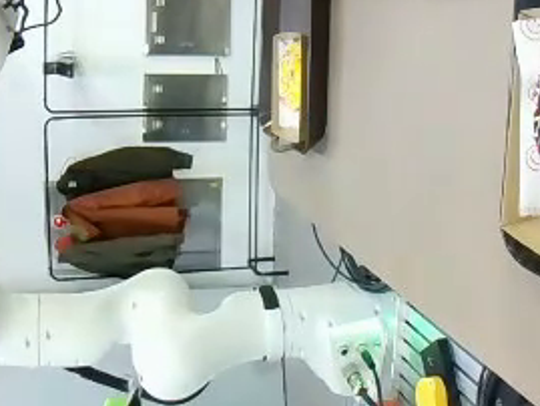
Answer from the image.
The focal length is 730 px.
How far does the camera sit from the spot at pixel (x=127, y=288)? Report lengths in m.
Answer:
Roughly 1.08 m.
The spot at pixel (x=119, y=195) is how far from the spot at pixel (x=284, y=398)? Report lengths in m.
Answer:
Roughly 1.80 m.
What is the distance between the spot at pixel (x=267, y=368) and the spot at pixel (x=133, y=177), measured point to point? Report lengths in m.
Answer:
approx 1.58 m
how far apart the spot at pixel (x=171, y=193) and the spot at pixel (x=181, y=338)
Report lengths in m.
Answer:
It comes to 3.21 m.
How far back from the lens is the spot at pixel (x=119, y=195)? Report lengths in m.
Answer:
Maybe 4.08 m.
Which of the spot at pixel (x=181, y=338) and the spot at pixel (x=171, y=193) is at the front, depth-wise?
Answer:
That would be the spot at pixel (x=181, y=338).
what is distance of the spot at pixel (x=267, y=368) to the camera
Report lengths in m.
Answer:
About 4.76 m from the camera.
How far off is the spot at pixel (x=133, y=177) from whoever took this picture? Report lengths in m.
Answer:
Close to 4.15 m.
